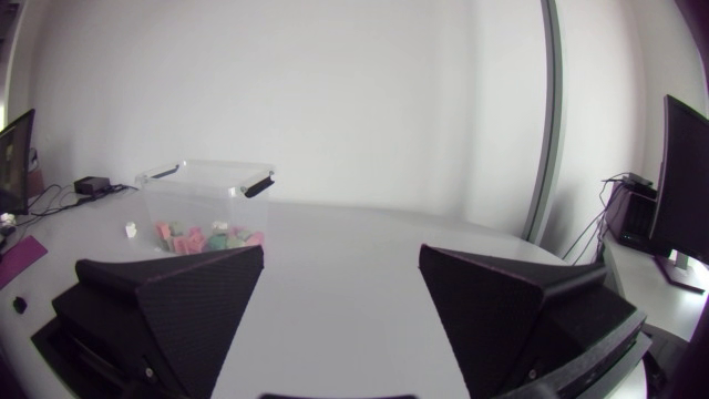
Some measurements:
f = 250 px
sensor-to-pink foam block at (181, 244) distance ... 43.8 centimeters
